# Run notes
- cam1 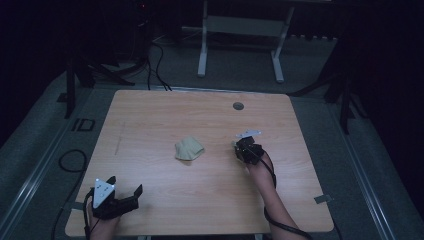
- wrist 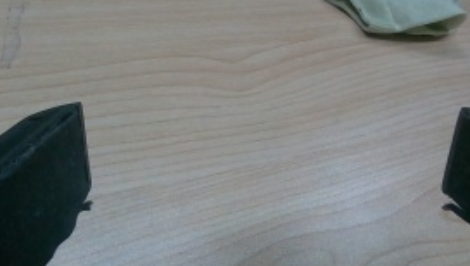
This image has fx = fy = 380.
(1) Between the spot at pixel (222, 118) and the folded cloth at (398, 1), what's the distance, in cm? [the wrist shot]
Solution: 15.7
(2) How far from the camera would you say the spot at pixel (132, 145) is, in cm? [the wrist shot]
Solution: 16.5
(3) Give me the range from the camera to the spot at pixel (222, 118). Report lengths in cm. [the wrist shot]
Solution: 18.2
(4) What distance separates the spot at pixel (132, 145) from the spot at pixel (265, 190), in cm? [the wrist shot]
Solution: 6.1
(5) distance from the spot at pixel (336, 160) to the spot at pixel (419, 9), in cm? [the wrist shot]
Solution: 13.9
